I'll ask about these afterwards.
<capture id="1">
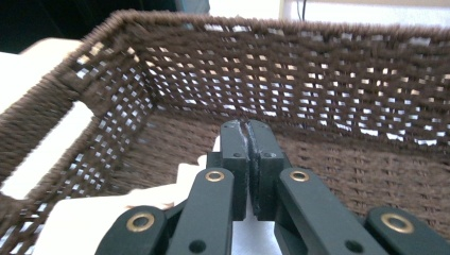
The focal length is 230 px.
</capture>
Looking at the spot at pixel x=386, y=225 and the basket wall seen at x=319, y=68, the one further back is the basket wall seen at x=319, y=68.
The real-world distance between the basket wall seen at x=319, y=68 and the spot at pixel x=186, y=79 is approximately 13.7 centimetres.
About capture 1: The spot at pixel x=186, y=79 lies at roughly 25.7 centimetres from the camera.
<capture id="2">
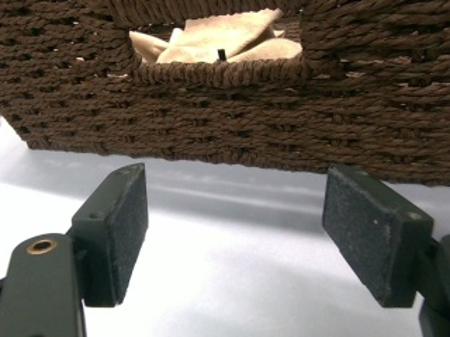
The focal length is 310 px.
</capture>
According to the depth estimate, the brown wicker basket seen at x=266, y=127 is 15.4 centimetres from the camera.
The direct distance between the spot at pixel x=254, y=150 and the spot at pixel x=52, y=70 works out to 12.9 centimetres.
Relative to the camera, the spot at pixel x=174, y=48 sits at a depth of 24.5 centimetres.
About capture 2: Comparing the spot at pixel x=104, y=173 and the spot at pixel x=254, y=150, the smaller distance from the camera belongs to the spot at pixel x=254, y=150.
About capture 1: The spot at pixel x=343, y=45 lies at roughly 17.7 centimetres from the camera.
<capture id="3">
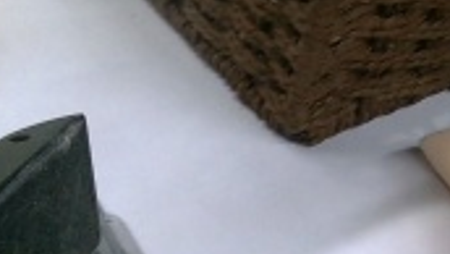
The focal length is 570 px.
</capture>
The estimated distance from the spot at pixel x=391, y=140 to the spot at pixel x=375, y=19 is 4.9 centimetres.
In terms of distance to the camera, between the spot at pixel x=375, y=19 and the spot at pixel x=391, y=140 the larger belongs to the spot at pixel x=391, y=140.
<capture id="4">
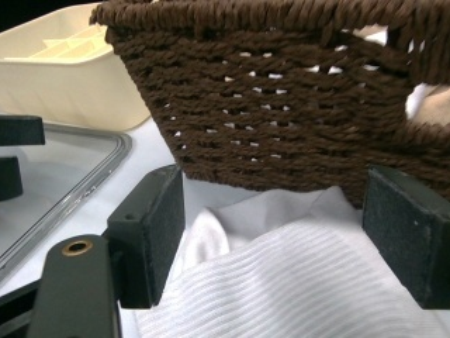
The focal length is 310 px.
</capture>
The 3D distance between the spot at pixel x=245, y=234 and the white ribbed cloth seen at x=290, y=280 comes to 5.3 centimetres.
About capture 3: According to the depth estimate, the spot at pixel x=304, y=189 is 18.1 centimetres from the camera.
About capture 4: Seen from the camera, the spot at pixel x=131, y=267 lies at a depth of 7.2 centimetres.
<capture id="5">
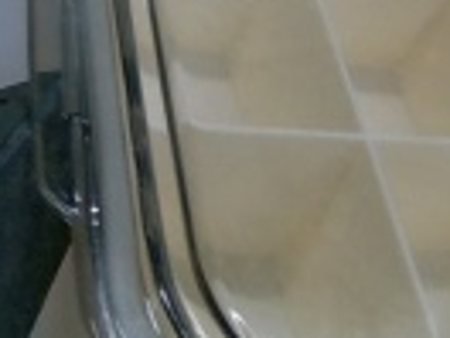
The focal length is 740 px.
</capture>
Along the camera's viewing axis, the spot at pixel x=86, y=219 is 7.1 centimetres out.
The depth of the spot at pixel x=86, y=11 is 8.5 centimetres.
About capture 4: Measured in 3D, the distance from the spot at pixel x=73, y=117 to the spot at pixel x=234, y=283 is 27.2 centimetres.
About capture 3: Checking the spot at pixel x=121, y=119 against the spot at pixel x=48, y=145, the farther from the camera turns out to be the spot at pixel x=121, y=119.
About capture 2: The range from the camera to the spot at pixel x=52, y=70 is 17.6 centimetres.
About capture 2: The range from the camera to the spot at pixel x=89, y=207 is 7.2 centimetres.
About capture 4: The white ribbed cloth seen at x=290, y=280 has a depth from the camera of 13.0 centimetres.
